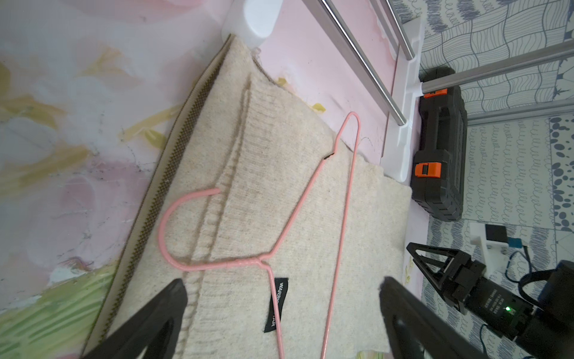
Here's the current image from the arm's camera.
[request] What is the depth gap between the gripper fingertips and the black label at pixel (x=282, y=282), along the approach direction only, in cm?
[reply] Approx. 7.8 centimeters
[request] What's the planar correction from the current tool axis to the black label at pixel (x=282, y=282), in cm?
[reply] Left by 0.2 centimeters / down by 10.0 centimeters
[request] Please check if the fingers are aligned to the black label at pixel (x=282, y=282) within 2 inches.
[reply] No
